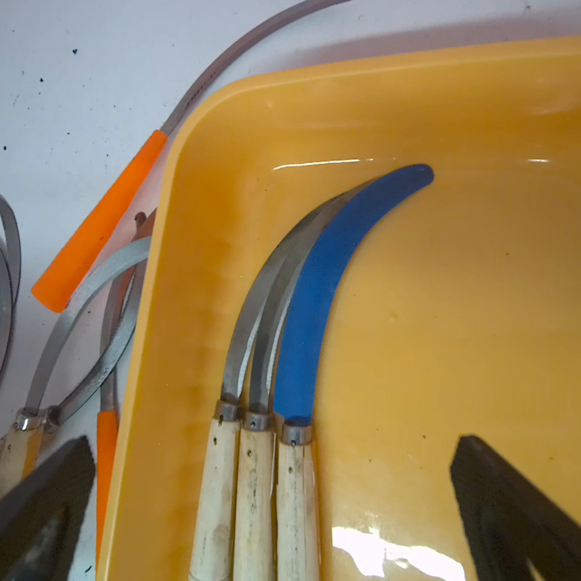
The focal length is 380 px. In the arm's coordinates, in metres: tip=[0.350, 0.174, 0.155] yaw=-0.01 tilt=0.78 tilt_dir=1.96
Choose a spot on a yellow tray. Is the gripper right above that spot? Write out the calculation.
Yellow tray: at (575, 61)
Going straight down, the gripper lands at: (364, 395)
Gap right in the picture ≈ 0.102 m
Gap up in the picture ≈ 0.134 m
Picture right, in the arm's axes = (cos(yaw), sin(yaw)) = (cos(-0.01), sin(-0.01)) = (1.000, -0.010)
Picture up, in the arm's axes = (-sin(yaw), cos(yaw)) = (0.010, 1.000)
Move = gap right × picture right + gap up × picture up = 0.102 × (1.000, -0.010) + 0.134 × (0.010, 1.000) = (0.103, 0.133) m
Target = tip + move = (0.350, 0.174) + (0.103, 0.133) = (0.453, 0.307) m
Length of the move = √(0.103² + 0.133²) = 0.168 m
Lined up (within 0.02 m)? 0.168 ≥ 0.02, so no
